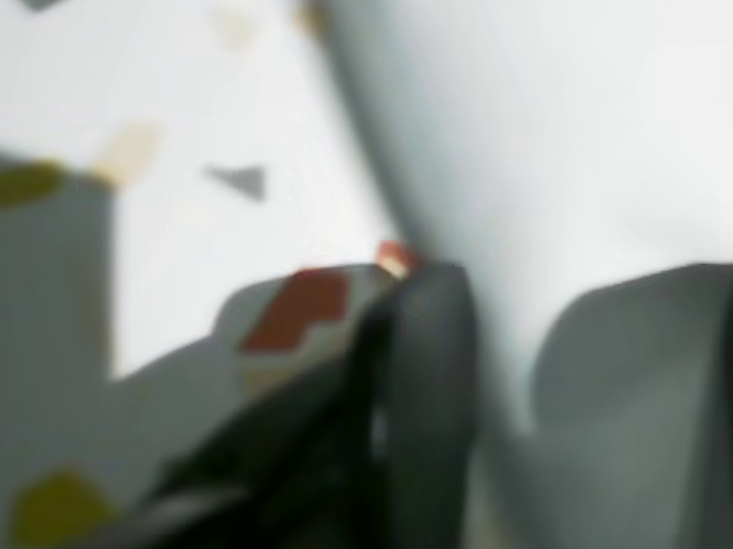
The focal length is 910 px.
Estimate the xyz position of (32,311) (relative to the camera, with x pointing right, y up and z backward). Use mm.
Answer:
(-41, -6, -134)

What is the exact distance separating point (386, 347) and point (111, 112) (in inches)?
2.54

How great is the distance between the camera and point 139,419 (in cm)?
13.1

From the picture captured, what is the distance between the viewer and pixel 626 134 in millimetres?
137

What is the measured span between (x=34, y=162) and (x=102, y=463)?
0.04 metres

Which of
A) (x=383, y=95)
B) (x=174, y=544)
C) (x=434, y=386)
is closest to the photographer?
(x=174, y=544)

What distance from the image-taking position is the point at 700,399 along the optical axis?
122mm

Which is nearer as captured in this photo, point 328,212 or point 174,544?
point 174,544

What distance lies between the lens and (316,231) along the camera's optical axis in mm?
136

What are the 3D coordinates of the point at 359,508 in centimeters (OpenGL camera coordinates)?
(-0.1, -2.2, -8.8)

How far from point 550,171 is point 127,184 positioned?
0.06 m

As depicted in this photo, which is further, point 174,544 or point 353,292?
point 353,292

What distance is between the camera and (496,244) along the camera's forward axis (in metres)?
0.13

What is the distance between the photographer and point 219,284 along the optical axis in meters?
0.13

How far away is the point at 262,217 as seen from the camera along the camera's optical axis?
0.446 ft

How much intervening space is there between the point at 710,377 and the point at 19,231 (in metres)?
0.09

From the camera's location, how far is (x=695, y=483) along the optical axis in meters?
0.12

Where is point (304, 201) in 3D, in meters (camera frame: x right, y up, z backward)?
(-0.007, 0.010, -0.137)

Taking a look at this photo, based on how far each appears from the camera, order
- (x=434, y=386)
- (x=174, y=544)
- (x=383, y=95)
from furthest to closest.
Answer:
(x=383, y=95) > (x=434, y=386) > (x=174, y=544)

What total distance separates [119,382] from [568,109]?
0.07 meters

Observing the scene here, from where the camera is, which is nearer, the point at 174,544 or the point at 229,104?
the point at 174,544

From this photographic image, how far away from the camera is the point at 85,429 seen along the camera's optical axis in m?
0.13
